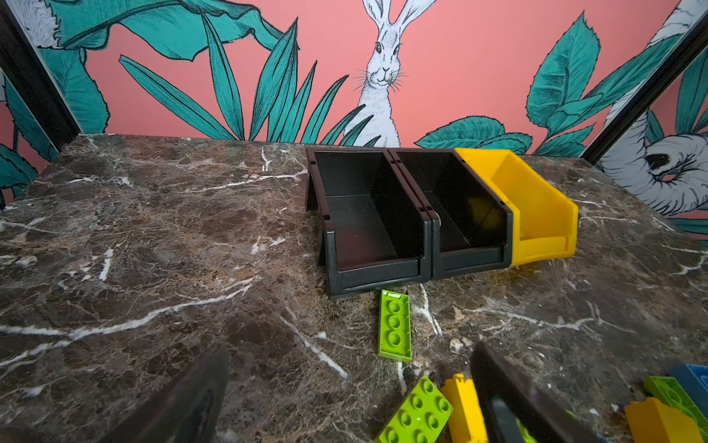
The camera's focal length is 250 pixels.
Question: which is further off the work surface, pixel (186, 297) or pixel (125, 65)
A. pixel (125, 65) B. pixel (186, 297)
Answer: A

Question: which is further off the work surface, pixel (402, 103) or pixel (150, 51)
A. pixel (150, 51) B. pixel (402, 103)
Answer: A

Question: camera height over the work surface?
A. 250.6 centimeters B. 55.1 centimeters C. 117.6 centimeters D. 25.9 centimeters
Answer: D

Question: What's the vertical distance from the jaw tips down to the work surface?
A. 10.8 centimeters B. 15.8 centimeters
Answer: B

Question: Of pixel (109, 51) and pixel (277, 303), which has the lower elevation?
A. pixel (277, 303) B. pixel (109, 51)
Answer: A

